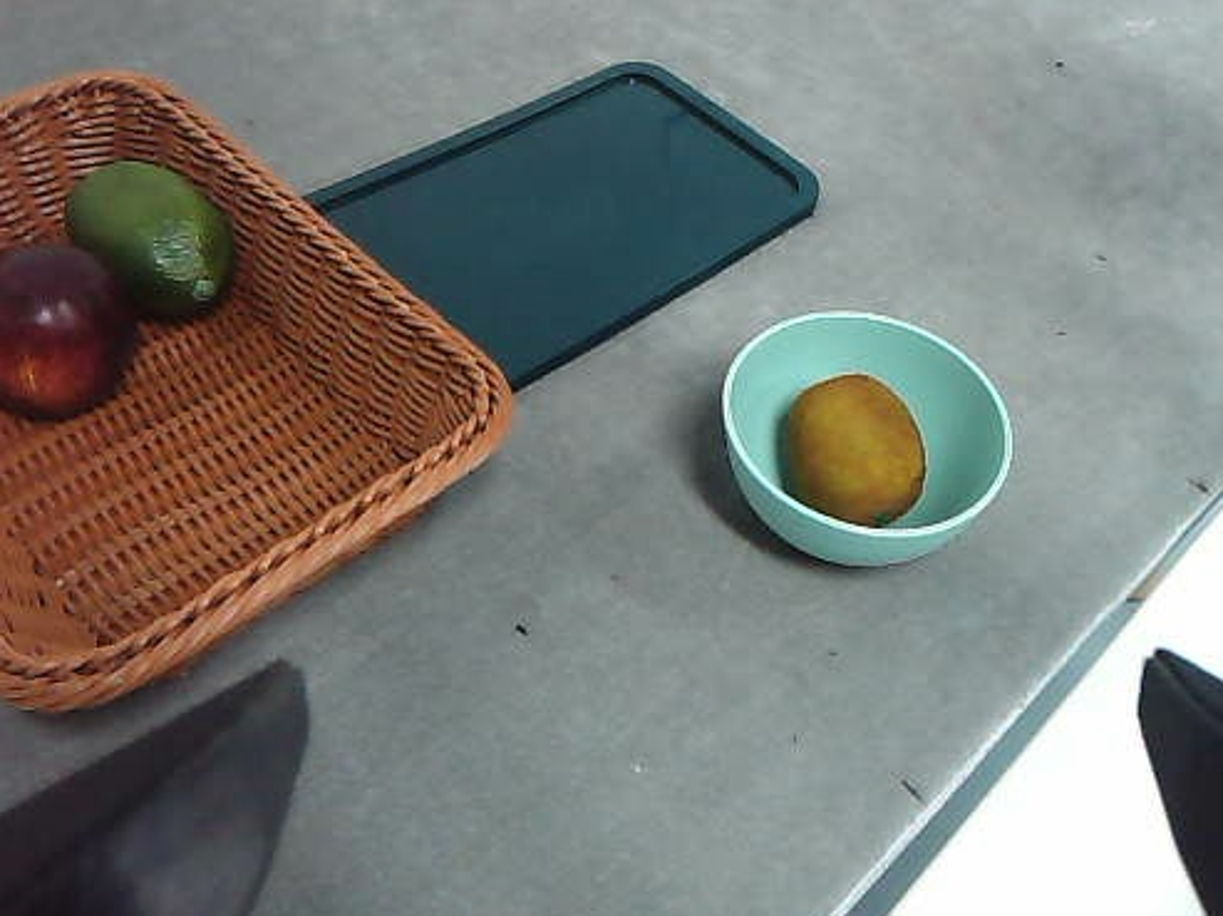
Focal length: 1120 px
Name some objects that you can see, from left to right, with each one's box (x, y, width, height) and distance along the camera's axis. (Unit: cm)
- green avocado: [67, 161, 169, 159], 46.6 cm
- dark green tray: [310, 62, 509, 325], 58.7 cm
- mint green bowl: [722, 310, 290, 256], 49.3 cm
- orange-brown fruit: [784, 372, 141, 154], 46.3 cm

